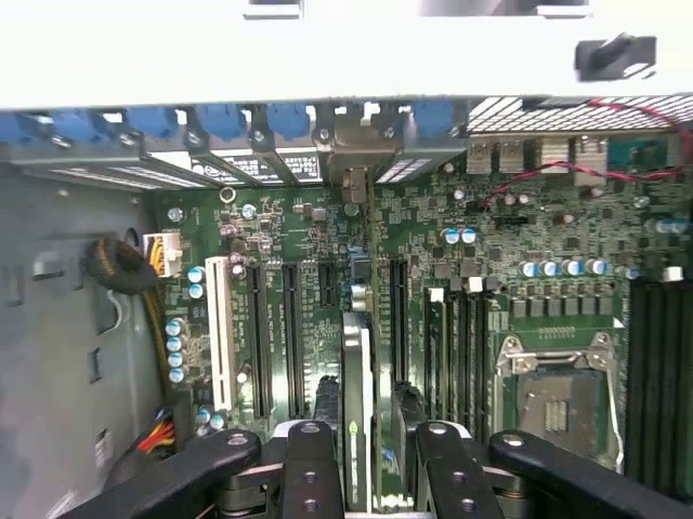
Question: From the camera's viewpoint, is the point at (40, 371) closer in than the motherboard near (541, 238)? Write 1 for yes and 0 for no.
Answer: 1

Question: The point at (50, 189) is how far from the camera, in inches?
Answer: 6.3 in

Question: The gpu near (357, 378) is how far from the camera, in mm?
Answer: 173 mm

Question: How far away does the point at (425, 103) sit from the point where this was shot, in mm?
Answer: 120 mm

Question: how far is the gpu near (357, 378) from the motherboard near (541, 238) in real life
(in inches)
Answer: 5.8 in

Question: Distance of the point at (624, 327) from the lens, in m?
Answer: 0.256 m

